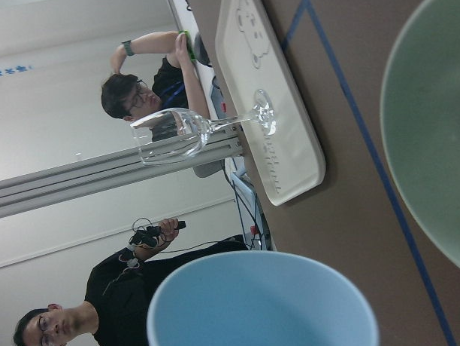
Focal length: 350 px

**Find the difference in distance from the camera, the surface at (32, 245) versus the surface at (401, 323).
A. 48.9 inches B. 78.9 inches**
B. 78.9 inches

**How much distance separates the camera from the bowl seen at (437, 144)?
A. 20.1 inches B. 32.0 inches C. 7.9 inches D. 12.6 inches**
C. 7.9 inches

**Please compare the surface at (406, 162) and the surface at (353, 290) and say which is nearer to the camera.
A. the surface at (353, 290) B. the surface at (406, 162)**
A. the surface at (353, 290)

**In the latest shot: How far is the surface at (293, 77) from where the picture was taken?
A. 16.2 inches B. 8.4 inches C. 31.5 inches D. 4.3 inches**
A. 16.2 inches

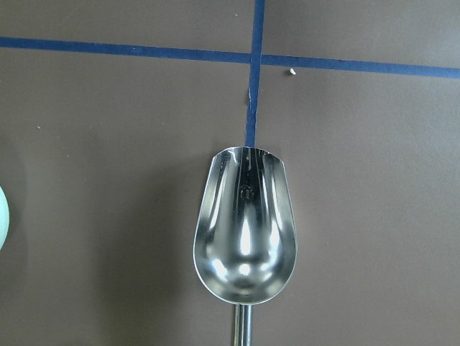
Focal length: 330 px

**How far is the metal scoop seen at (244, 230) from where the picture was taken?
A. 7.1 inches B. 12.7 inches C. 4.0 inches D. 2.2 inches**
B. 12.7 inches

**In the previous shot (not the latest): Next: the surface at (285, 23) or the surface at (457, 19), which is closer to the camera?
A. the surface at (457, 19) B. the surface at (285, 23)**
A. the surface at (457, 19)

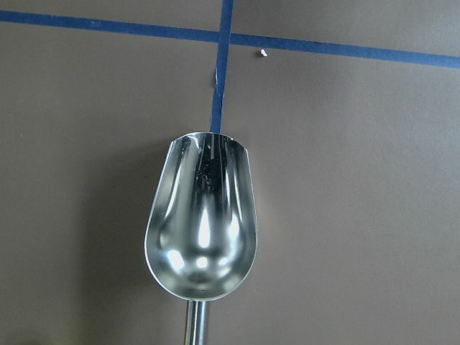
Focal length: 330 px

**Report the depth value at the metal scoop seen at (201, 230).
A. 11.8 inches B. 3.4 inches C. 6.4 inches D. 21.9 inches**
A. 11.8 inches

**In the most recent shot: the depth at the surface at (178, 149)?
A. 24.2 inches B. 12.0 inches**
B. 12.0 inches

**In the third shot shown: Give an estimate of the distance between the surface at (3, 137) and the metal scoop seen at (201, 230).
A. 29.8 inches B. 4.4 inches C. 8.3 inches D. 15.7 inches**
C. 8.3 inches

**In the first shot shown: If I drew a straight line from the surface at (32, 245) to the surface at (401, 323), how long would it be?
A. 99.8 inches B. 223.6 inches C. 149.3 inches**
A. 99.8 inches

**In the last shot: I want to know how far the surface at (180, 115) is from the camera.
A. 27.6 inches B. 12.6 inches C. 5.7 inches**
B. 12.6 inches

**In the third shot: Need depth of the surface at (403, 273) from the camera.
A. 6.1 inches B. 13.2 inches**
B. 13.2 inches

